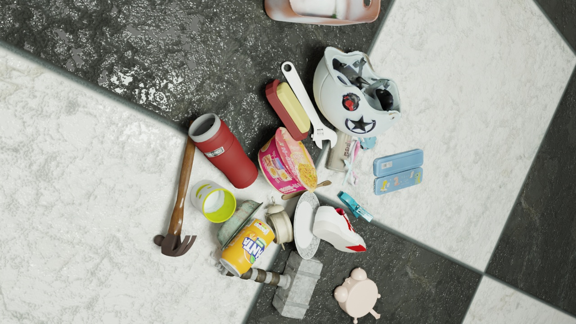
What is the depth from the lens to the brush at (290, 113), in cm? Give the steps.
Opposite edges: (270, 82), (307, 137)
True size across the view ≈ 17.1 cm
Apparent size = √((307 - 270)² + (137 - 82)²) = 66 px
Focal length ≈ 410 px
Depth = focal length × true size / apparent size = 410 × 17.1 / 66 = 106.2 cm
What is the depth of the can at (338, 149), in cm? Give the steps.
Opposite edges: (345, 133), (334, 171)
True size across the view ≈ 11.3 cm
Apparent size = √((345 - 334)² + (171 - 133)²) = 40 px
Depth = focal length × true size / apparent size = 410 × 11.3 / 40 = 115.8 cm
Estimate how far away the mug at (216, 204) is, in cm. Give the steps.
Opposite edges: (196, 182), (230, 217)
True size across the view ≈ 11.8 cm
Apparent size = √((230 - 196)² + (217 - 182)²) = 49 px
Depth = focal length × true size / apparent size = 410 × 11.8 / 49 = 98.7 cm
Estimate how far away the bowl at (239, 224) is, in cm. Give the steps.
Opposite edges: (262, 202), (221, 249)
True size across the view ≈ 15.6 cm
Apparent size = √((262 - 221)² + (249 - 202)²) = 62 px
Depth = focal length × true size / apparent size = 410 × 15.6 / 62 = 103.2 cm
